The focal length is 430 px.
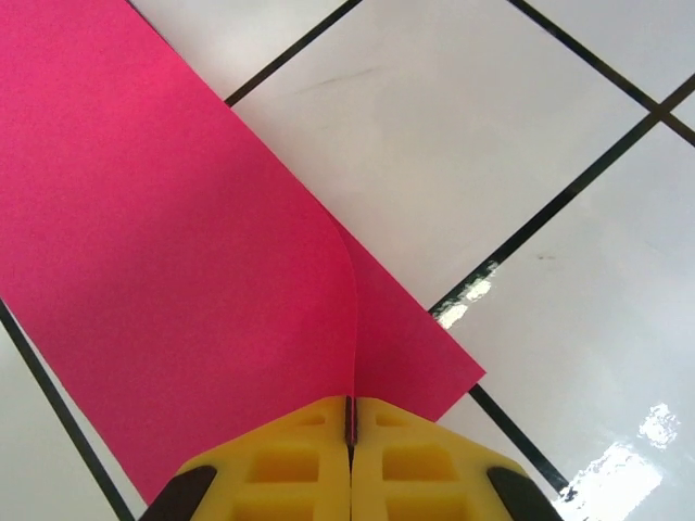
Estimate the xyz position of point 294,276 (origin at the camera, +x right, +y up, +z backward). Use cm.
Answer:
(-1.5, -0.4, -12.9)

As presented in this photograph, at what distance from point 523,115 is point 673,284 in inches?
2.60

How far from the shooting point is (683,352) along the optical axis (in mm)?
116

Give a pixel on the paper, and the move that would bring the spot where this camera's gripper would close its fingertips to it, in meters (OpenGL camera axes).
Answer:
[162,250], offset (-0.059, 0.038, -0.041)

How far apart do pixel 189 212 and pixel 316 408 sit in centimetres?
8.2

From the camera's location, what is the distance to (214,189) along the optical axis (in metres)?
0.139

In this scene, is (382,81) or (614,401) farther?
(382,81)

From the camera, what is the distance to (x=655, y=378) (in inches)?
4.54

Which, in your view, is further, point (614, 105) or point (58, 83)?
point (58, 83)

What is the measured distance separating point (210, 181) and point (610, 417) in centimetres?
13.6

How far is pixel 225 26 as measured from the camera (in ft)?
0.515

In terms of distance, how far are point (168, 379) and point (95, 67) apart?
116mm

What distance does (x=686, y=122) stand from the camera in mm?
130

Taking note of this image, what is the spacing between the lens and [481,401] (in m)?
0.119

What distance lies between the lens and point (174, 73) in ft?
0.497

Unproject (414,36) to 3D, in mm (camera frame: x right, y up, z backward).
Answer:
(24, 78, -147)

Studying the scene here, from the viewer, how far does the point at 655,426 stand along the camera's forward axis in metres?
0.113

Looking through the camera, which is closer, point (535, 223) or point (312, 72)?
point (535, 223)
